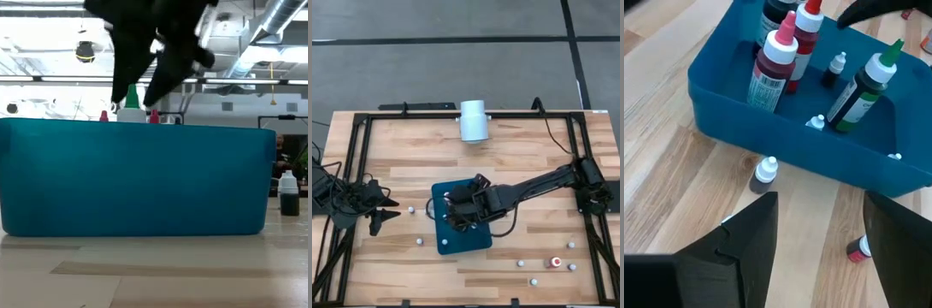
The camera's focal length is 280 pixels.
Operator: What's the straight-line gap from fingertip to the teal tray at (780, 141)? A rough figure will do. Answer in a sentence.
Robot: Right now, the teal tray at (780, 141) is 15 cm from the gripper tips.
